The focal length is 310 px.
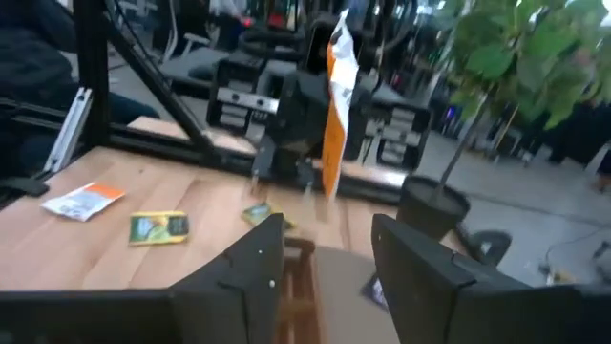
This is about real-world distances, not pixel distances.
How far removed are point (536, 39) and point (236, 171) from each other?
1.658ft

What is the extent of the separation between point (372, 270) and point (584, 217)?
392.4 centimetres

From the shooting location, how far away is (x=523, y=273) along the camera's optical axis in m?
2.070

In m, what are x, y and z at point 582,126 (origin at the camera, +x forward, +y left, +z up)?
(3.916, -3.579, 0.601)

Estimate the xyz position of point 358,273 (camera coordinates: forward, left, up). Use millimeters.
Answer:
(454, -81, -147)

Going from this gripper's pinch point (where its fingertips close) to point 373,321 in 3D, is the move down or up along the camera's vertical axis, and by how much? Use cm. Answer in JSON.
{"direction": "down", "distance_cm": 16.7}

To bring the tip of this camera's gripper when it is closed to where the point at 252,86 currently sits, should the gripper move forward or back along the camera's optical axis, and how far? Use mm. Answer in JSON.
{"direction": "forward", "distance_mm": 145}

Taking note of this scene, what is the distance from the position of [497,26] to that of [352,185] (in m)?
0.375

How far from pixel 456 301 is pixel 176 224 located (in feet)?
1.461

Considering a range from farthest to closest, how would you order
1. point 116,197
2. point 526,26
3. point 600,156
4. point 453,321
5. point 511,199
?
1. point 600,156
2. point 511,199
3. point 116,197
4. point 526,26
5. point 453,321

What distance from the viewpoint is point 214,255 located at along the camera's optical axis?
16.46 inches

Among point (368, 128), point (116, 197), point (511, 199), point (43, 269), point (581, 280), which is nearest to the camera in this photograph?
point (368, 128)

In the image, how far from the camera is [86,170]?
508 mm

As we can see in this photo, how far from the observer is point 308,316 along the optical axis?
33.0cm

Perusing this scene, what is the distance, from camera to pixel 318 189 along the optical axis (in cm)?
64.0

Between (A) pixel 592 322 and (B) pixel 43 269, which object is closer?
(A) pixel 592 322

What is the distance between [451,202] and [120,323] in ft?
1.903

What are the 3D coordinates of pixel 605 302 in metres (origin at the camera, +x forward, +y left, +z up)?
(0.036, -0.035, -0.015)

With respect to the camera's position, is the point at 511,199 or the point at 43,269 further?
the point at 511,199

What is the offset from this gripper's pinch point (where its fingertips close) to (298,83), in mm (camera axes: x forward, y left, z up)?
(122, 14, 86)

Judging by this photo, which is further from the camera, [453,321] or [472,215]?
[472,215]

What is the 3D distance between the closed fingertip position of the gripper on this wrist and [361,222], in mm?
483

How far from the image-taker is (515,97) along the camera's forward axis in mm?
410

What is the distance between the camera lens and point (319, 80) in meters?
0.241

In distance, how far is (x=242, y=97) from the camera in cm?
25.4

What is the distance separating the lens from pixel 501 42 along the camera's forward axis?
1.260 ft

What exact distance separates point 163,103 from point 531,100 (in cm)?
57.2
